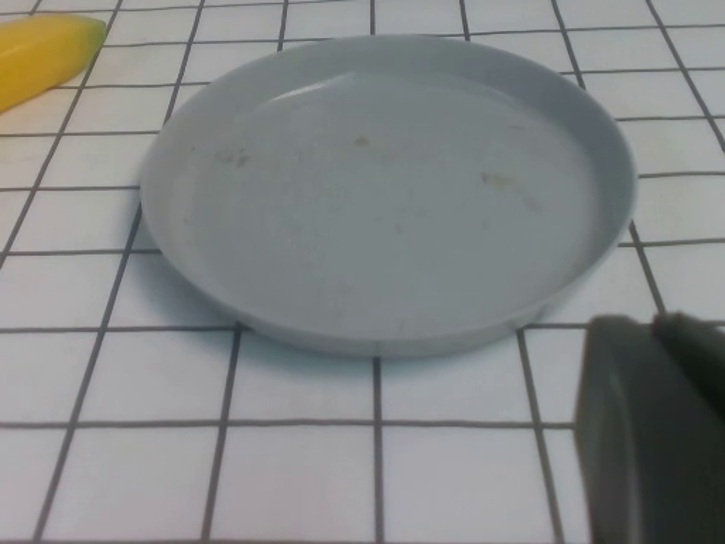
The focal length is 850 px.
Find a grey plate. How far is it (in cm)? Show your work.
Location: (387, 191)
Opposite edges: (140, 196), (635, 196)
Span in the image = 635 − 140 = 495 px
True span ≈ 18.3 cm
Depth = focal length × true span / span in the image = 850 × 18.3 / 495 = 31.4 cm
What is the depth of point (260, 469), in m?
0.256
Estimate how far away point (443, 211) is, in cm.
33.4
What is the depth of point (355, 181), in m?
0.352
